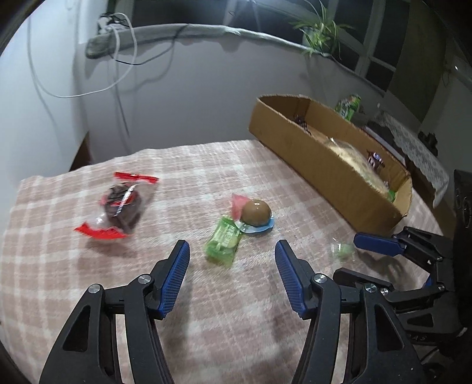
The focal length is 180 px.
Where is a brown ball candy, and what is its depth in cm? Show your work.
Position in the image: (256, 214)
Edge pixels: (242, 208), (270, 217)
Size in the image = √((270 − 242)² + (217 − 208)²) = 29 px
True size ≈ 2.7 cm
Distance from the camera = focal length × true size ÷ size in the image = 180 × 2.7 ÷ 29 = 16.8 cm
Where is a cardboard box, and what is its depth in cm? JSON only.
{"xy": [364, 208], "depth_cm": 15.9}
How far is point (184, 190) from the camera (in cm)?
18.1
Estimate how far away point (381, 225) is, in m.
0.147
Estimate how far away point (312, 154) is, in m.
0.192
